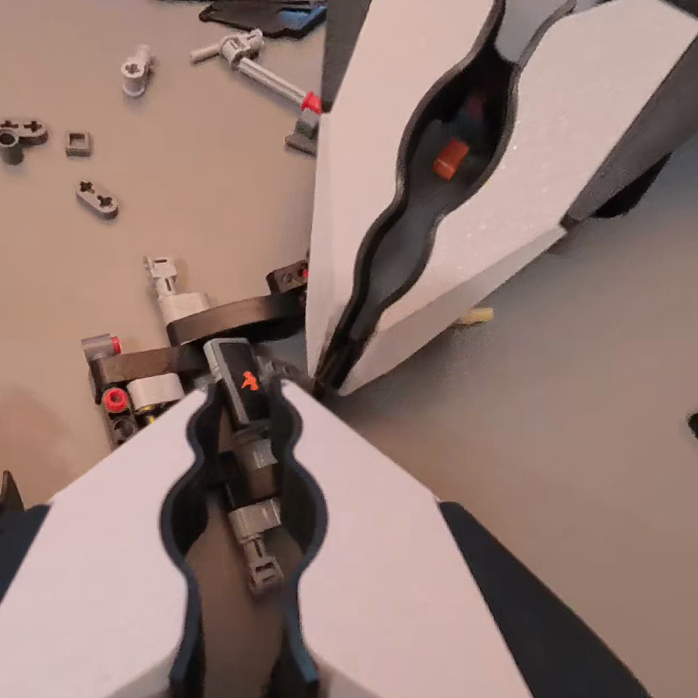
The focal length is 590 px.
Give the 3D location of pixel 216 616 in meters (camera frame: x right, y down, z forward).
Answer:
(-0.036, 0.073, 0.145)

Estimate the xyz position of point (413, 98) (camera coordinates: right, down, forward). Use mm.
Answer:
(12, -52, 146)

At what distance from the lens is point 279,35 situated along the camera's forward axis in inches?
9.53

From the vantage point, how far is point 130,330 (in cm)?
17.3

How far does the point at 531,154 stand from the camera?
0.144 m

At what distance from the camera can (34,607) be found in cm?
6.6

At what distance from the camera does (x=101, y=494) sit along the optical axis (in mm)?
88

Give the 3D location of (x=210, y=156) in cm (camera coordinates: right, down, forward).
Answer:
(-5.0, -6.3, 21.0)

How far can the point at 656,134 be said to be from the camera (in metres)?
0.141

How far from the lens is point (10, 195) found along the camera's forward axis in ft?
0.593

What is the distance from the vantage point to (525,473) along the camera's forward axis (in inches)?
7.62

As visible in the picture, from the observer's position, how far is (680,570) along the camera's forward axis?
195 millimetres
